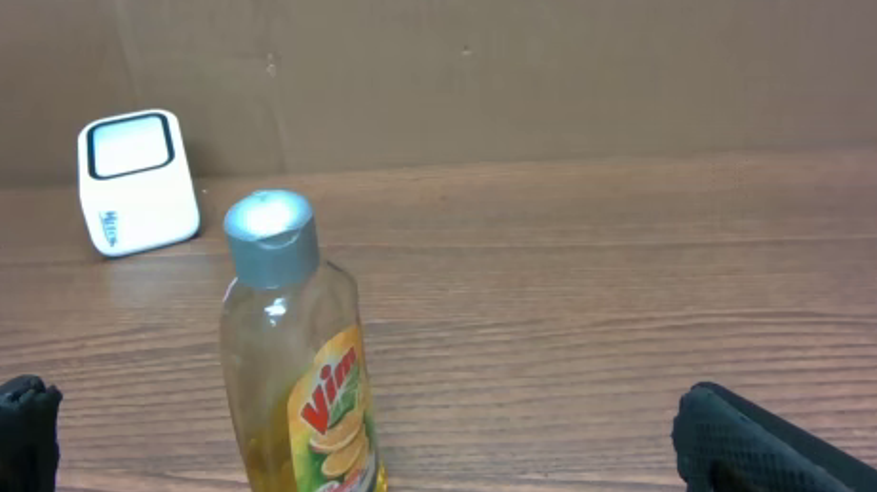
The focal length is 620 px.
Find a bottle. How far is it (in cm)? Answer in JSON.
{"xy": [297, 380], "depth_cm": 22.6}
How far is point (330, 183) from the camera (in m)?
0.62
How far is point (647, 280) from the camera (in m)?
0.42
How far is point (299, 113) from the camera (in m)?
0.63
